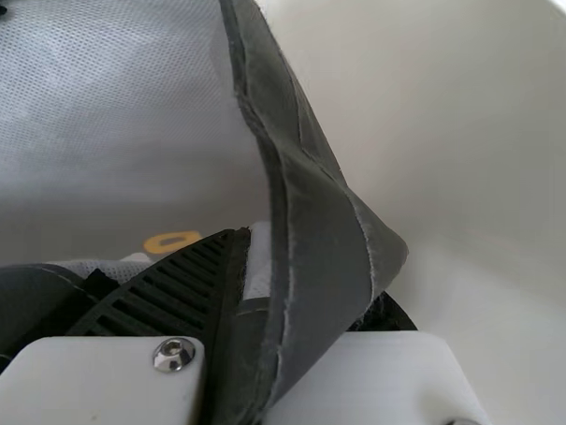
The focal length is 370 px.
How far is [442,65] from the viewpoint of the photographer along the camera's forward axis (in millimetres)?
270

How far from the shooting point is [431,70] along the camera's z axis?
273 millimetres

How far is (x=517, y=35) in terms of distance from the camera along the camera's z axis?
251 millimetres

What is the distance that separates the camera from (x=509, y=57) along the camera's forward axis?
254 millimetres

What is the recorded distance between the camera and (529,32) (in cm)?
24.8

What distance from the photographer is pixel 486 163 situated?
0.863 feet

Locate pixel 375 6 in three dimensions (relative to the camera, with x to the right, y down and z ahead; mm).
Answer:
(72, -161, 284)

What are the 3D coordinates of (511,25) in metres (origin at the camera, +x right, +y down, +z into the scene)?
(0.158, -0.129, 0.252)

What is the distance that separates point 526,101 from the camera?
25.2 cm

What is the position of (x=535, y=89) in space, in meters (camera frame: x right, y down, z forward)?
(0.172, -0.084, 0.249)

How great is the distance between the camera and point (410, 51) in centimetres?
27.7

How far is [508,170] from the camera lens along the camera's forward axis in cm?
25.8
